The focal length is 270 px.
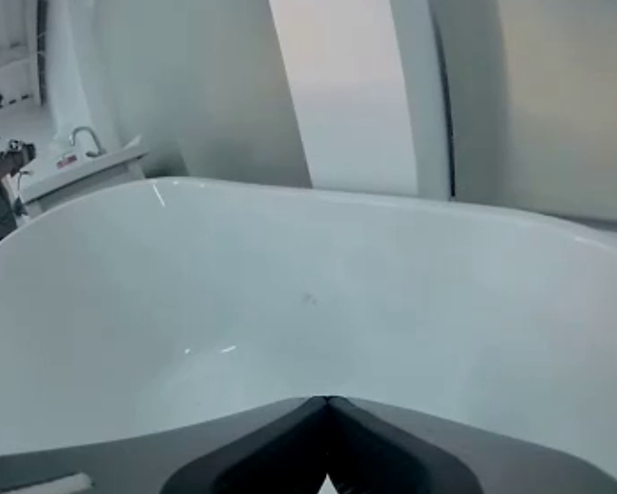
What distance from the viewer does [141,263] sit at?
30.19 inches

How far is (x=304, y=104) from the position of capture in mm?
427

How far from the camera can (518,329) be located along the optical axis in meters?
0.259

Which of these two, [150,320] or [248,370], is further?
[150,320]

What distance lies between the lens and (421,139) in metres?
0.363

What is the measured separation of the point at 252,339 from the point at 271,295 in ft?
0.553

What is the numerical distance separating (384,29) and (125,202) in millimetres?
834

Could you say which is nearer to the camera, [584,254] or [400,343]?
[584,254]

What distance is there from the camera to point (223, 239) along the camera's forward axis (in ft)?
2.160

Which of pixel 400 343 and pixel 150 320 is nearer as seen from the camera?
pixel 400 343

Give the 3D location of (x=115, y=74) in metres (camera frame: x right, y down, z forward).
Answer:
(-1.073, -0.949, 1.187)

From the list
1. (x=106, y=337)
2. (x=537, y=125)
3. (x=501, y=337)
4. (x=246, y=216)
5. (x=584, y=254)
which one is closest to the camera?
(x=584, y=254)

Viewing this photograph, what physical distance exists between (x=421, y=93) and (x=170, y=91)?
38.77 inches

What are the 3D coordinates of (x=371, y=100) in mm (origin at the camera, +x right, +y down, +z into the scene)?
(88, -211, 354)

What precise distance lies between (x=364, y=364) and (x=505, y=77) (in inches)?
22.20

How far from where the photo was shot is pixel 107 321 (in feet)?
2.310

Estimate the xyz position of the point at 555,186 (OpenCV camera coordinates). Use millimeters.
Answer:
(425, -111, 355)

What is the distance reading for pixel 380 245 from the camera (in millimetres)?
385

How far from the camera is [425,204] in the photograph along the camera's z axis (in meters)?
0.329

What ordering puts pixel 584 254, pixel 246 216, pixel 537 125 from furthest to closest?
1. pixel 246 216
2. pixel 537 125
3. pixel 584 254

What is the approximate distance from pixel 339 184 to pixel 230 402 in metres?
0.555

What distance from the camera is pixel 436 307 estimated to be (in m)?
0.345

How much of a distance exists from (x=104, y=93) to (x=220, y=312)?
1.589 metres
